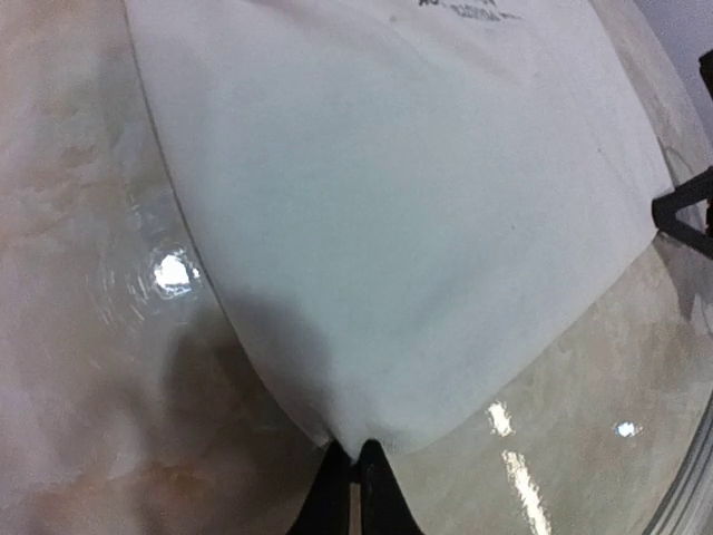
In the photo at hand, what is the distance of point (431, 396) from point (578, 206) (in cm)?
10.4

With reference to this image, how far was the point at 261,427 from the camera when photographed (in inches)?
3.53

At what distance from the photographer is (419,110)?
115mm

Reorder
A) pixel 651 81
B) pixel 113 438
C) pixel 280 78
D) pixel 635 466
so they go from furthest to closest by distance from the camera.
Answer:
pixel 651 81 > pixel 635 466 > pixel 280 78 > pixel 113 438

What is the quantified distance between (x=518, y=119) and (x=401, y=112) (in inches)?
2.24

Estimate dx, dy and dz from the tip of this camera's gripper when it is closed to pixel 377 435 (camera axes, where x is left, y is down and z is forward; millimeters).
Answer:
(-6, -6, 2)

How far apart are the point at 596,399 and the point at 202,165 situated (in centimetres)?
18.1

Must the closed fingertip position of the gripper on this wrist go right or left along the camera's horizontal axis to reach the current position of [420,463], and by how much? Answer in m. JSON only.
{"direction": "right", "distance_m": 0.020}

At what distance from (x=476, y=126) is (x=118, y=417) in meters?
0.14

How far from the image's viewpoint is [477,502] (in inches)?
4.28

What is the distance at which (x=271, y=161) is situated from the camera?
0.319ft

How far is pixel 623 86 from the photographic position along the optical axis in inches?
8.17

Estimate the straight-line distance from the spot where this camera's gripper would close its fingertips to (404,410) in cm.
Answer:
1.9

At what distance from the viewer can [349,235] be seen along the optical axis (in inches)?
4.02

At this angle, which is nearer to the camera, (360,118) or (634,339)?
(360,118)

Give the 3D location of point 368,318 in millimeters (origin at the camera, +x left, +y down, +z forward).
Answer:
(-4, 15, 101)

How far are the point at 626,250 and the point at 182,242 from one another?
0.20m

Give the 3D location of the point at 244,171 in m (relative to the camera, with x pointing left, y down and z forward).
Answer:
(0.029, -0.024, 0.095)

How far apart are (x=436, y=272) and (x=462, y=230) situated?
17 mm

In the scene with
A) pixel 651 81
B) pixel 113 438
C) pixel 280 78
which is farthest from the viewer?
pixel 651 81

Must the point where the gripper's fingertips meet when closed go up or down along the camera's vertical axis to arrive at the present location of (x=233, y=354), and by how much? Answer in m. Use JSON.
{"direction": "up", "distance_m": 0.029}

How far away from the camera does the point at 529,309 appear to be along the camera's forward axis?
0.399ft

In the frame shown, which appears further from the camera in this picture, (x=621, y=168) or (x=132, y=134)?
(x=621, y=168)

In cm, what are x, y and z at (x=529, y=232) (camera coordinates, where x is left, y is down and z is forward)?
(-6.3, -1.1, 12.6)

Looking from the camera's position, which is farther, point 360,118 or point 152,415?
point 360,118

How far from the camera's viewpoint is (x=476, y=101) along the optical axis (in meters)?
0.12

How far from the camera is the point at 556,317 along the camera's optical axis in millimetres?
131
